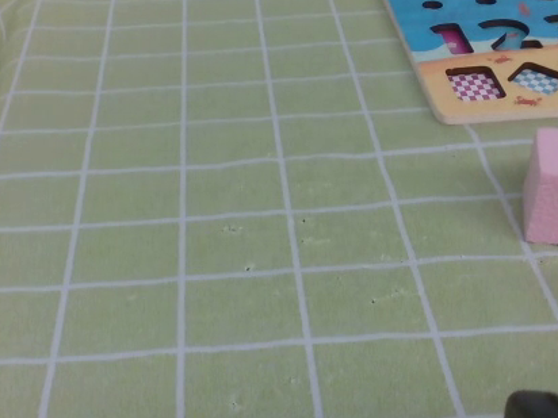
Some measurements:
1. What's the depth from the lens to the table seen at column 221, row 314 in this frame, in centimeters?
Depth: 32.2 cm.
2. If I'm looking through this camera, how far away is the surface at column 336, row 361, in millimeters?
It's roughly 301 mm from the lens.
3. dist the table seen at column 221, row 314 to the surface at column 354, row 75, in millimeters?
About 206 mm.
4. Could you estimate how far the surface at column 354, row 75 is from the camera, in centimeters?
Maybe 47.8 cm.
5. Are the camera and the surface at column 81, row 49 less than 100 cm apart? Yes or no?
yes
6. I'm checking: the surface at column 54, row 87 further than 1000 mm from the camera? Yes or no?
no
